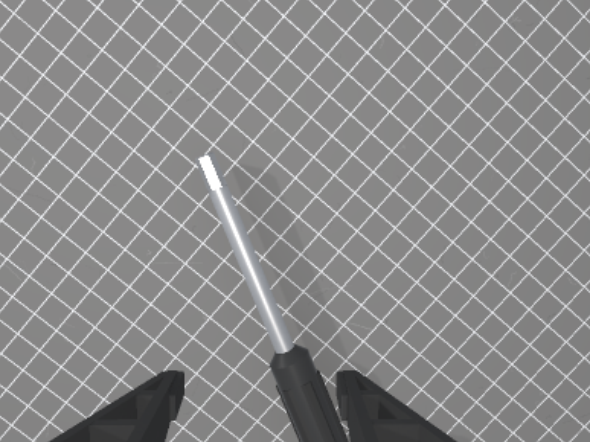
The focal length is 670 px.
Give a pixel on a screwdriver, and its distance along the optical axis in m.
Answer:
[288,355], 0.195 m

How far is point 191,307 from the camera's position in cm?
20.2

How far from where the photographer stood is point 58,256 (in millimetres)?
198

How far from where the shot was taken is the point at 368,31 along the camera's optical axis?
0.192 m

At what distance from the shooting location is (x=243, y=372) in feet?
0.678

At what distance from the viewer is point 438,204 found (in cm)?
20.1

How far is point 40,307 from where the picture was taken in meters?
0.200

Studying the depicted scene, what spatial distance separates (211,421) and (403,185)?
93 mm

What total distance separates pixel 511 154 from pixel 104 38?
12.2cm

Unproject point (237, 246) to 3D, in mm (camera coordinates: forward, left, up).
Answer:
(191, 16, -7)

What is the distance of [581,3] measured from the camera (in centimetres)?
19.4

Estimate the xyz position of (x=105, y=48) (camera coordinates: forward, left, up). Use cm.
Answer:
(18.9, 5.3, 4.9)

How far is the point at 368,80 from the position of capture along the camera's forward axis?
7.65 inches
